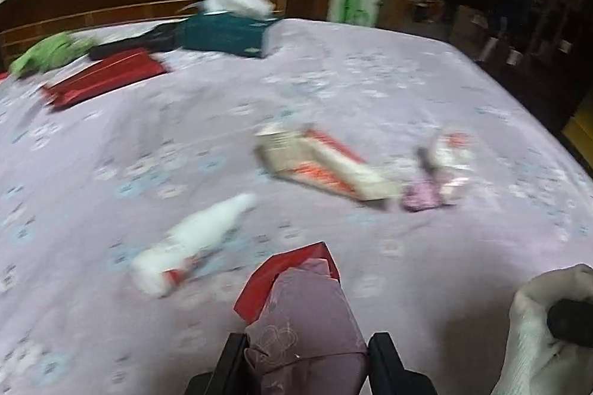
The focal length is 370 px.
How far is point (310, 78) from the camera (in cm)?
45.1
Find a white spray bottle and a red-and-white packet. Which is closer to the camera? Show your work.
White spray bottle: pixel (193, 244), depth: about 22.2 cm
Red-and-white packet: pixel (325, 162), depth: about 28.0 cm
Compare the depths: 22.2 < 28.0
Closer: white spray bottle
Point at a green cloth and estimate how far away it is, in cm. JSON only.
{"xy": [44, 52], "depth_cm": 39.9}
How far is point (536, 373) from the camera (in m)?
0.13
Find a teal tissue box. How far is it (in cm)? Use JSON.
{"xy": [225, 30], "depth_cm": 45.0}
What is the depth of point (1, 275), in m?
0.21
